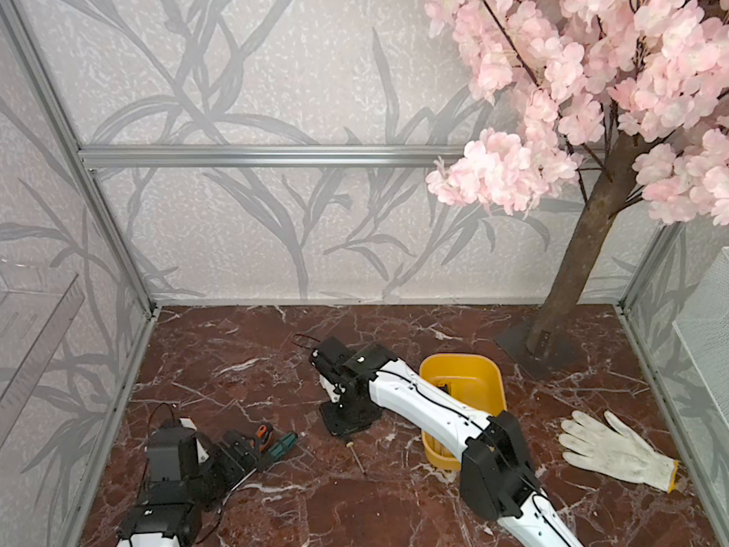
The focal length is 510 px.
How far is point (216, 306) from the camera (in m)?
1.233
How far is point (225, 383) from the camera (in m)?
1.086
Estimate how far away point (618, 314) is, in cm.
122.7
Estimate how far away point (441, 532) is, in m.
0.879
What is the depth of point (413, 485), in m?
0.933
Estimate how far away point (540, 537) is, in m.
0.660
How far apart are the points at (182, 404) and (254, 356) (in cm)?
18.2
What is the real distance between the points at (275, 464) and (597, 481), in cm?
60.6
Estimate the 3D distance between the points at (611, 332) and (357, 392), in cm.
71.9
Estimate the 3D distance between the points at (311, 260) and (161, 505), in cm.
68.2
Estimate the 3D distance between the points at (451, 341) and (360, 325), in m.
0.215
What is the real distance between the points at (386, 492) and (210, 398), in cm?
41.6
